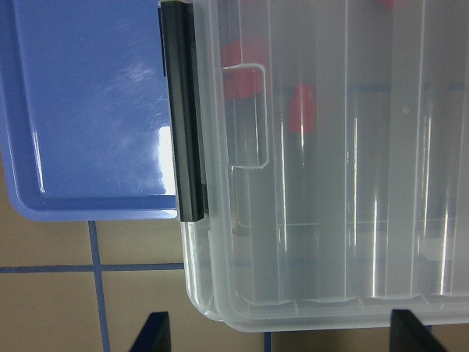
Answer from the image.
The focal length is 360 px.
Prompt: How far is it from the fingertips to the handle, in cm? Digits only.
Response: 18.6

